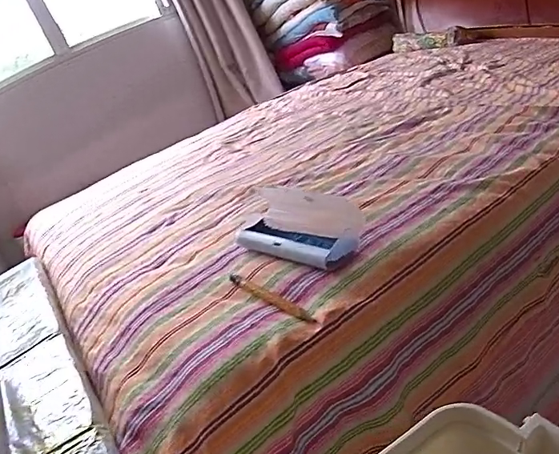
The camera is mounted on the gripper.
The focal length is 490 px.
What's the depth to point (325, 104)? Seen from the camera, point (325, 104) lies at a depth of 142.1 cm.
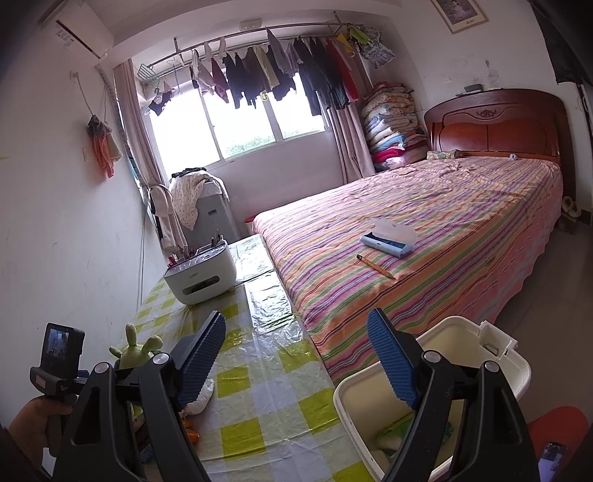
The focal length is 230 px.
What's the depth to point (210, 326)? Seen from the camera, point (210, 326) lies at a depth of 10.4 cm.
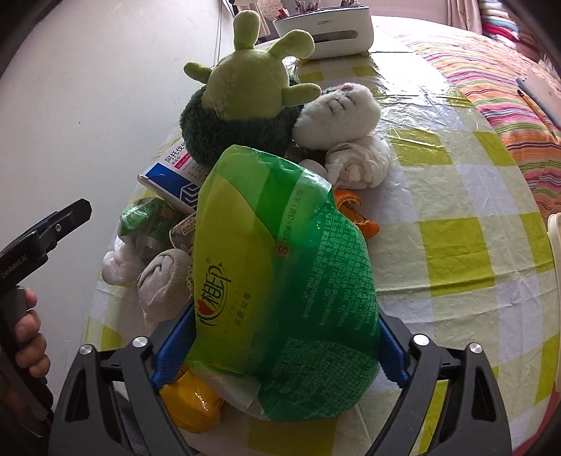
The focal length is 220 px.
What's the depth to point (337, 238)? Seen from the camera, point (337, 238) lies at a depth of 8.1 cm.
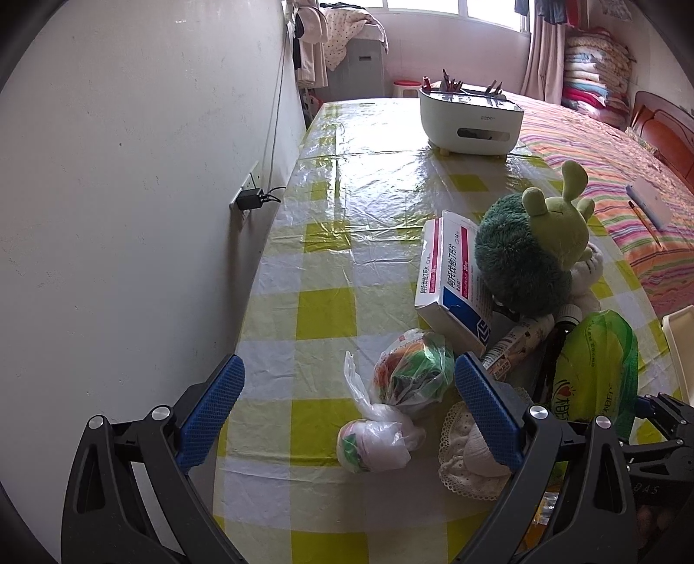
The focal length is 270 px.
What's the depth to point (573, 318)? Seen from the camera, point (573, 318) lies at a depth of 18.0 cm.
